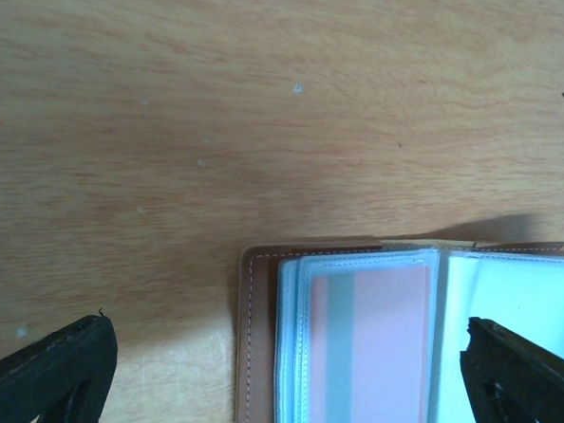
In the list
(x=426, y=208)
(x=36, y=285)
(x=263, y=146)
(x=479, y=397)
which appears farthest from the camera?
(x=426, y=208)

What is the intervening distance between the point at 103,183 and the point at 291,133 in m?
0.06

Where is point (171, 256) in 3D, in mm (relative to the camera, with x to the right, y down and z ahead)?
(-36, 14, 120)

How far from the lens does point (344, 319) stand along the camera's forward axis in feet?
0.44

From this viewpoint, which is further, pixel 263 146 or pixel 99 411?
pixel 263 146

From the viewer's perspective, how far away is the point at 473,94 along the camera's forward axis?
0.533ft

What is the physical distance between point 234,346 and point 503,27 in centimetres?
18.1

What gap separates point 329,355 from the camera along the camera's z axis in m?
0.13

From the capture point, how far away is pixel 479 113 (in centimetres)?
16.5

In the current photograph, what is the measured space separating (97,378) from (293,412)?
7.1 centimetres

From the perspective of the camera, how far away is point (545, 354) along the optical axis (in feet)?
0.24

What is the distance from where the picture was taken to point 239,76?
124mm

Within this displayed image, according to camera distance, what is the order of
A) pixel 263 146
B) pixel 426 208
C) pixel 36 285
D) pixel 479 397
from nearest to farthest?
pixel 479 397 → pixel 36 285 → pixel 263 146 → pixel 426 208

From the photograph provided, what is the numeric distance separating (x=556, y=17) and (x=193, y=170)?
0.631 feet

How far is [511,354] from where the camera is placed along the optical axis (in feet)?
0.24

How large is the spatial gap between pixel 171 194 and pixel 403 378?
11.3 cm

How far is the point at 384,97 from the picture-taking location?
14.5cm

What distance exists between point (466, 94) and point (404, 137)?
0.04m

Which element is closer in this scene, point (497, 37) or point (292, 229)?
point (292, 229)

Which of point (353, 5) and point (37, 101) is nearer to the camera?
point (37, 101)

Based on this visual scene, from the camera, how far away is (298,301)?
12.7 cm

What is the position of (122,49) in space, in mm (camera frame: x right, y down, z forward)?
(-47, -48, 110)

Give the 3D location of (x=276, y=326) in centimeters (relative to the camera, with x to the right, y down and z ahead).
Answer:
(-0.2, 4.1, 13.2)
